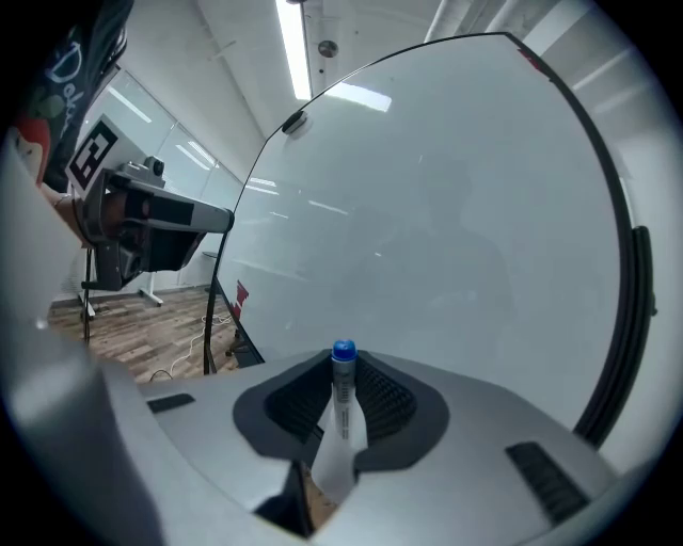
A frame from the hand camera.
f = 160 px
Q: The blue cap — depth? Use a full sentence.
A: The camera is separated from the blue cap by 10.1 cm.
Q: Quick one: depth of the spot at pixel [358, 340]? Use a full sentence.
A: The spot at pixel [358, 340] appears at a camera distance of 17.0 cm.
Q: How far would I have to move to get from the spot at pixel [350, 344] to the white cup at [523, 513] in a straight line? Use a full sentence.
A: I'd need a view that shows the white cup, and this one doesn't.
